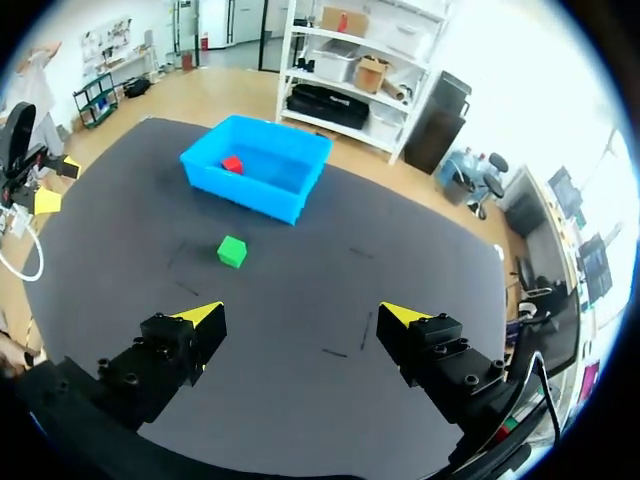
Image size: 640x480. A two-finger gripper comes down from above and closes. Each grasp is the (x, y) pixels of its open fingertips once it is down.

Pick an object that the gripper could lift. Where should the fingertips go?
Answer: [[304, 174], [324, 183]]

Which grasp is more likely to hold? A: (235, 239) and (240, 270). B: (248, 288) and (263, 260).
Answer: A

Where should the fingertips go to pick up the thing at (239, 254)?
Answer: [[220, 275], [244, 234]]

